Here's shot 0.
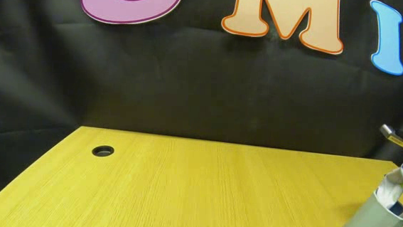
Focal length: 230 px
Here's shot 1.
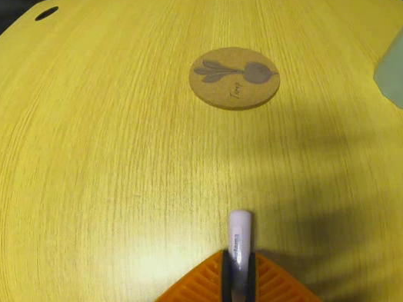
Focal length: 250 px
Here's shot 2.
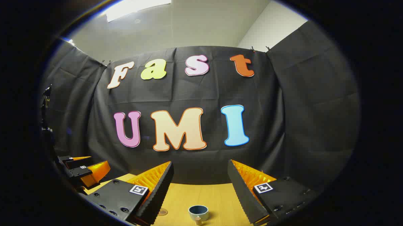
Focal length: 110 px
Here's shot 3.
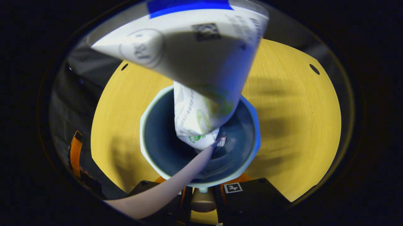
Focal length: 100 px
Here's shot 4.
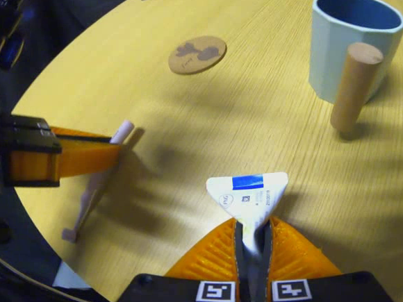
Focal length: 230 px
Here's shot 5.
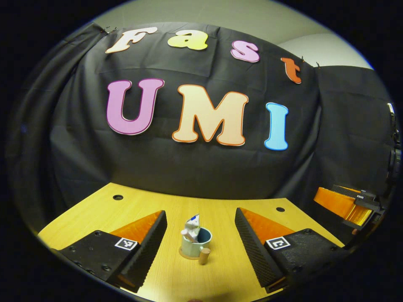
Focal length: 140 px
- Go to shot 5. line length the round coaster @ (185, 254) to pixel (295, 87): 43.1 in.
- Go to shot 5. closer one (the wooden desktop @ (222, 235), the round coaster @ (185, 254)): The round coaster.
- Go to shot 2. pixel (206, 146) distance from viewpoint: 25.1 in.
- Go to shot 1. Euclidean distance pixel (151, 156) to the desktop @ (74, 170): 2.9 in.
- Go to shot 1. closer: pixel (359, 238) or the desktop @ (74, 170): Pixel (359, 238).
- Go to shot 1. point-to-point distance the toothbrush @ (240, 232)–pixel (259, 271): 1.3 in.
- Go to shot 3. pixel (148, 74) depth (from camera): 10.2 in.
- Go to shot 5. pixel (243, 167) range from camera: 26.9 in.
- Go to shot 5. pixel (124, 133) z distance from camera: 22.5 in.
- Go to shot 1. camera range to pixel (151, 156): 7.5 in.
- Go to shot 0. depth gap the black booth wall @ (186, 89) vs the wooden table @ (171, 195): 8.5 in.
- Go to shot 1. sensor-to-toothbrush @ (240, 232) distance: 5.7 in.
